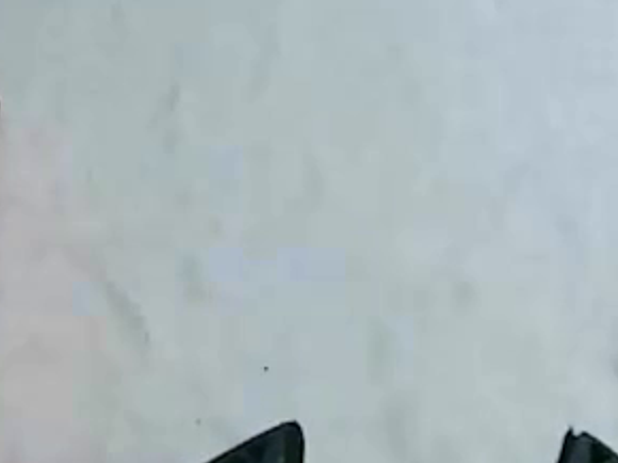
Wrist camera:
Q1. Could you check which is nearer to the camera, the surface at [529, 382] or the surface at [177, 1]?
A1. the surface at [529, 382]

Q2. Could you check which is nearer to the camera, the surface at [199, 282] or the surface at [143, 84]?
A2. the surface at [199, 282]

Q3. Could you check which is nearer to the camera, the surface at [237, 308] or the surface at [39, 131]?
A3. the surface at [237, 308]

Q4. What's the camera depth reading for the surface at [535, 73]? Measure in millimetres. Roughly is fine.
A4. approx. 293 mm

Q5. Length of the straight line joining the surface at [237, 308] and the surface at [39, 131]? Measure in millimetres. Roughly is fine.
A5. approx. 91 mm

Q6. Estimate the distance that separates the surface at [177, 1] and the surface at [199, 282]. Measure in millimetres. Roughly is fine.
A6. approx. 117 mm

